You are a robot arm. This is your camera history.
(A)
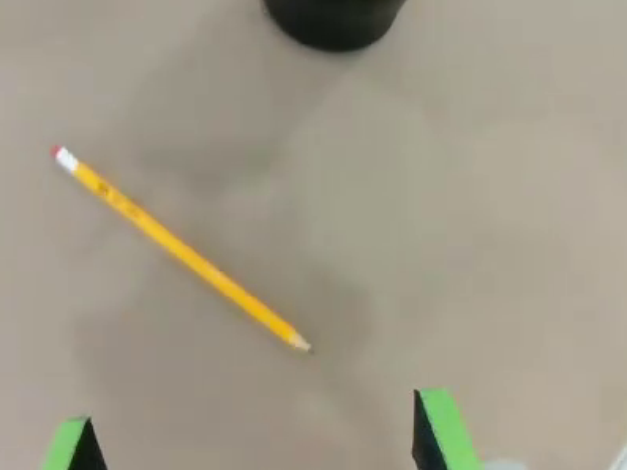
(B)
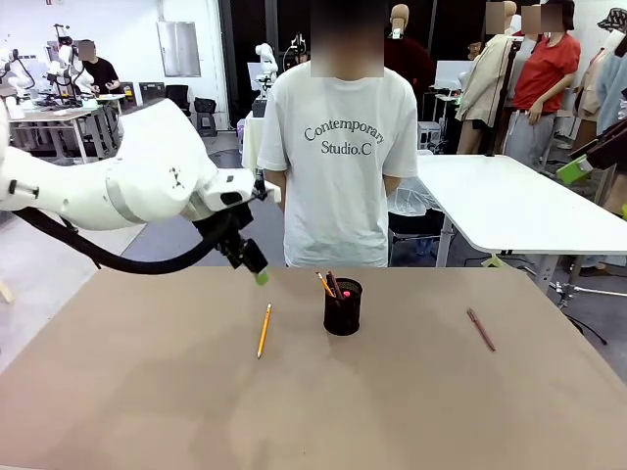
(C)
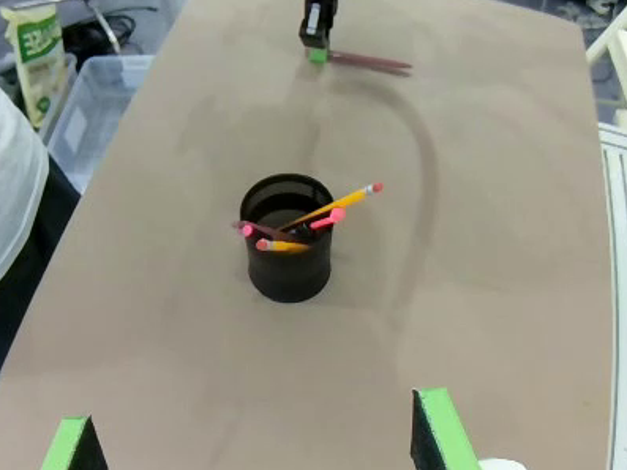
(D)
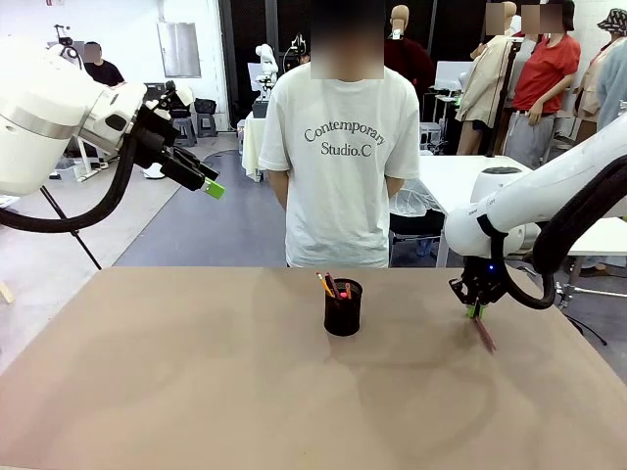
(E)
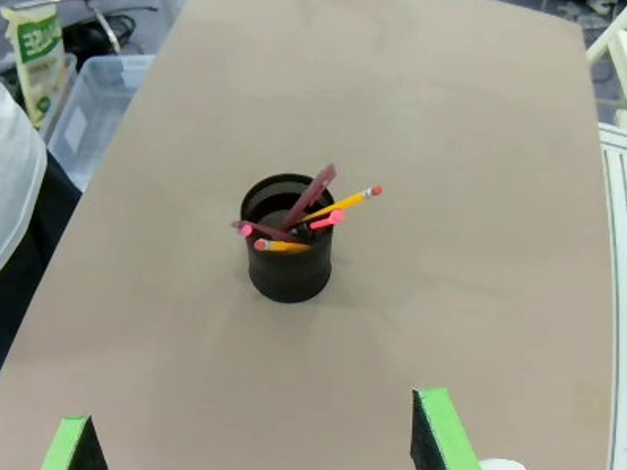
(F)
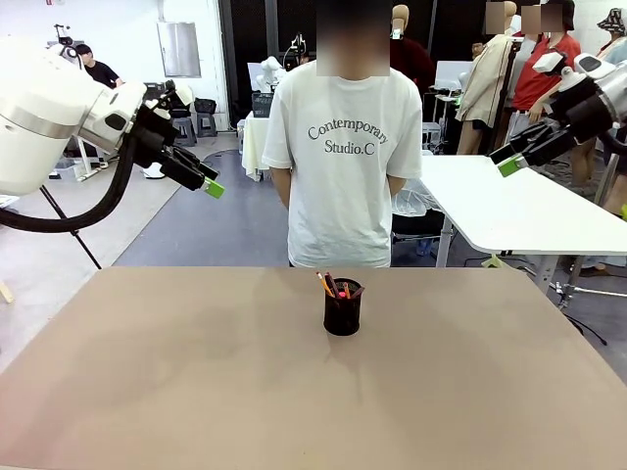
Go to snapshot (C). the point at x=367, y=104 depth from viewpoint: 69.4 centimeters
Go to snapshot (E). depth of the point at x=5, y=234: 68.8 centimeters
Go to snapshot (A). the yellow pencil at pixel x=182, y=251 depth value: 30.8 centimeters
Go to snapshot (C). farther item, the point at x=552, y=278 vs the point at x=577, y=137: the point at x=577, y=137
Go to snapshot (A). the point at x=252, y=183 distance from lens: 31.9 centimeters
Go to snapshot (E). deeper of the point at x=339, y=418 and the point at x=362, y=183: the point at x=362, y=183
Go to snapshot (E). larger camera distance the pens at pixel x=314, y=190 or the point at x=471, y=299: the point at x=471, y=299
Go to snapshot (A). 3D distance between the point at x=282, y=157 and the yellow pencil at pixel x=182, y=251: 7.7 centimeters
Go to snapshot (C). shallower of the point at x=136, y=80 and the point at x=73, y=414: the point at x=73, y=414
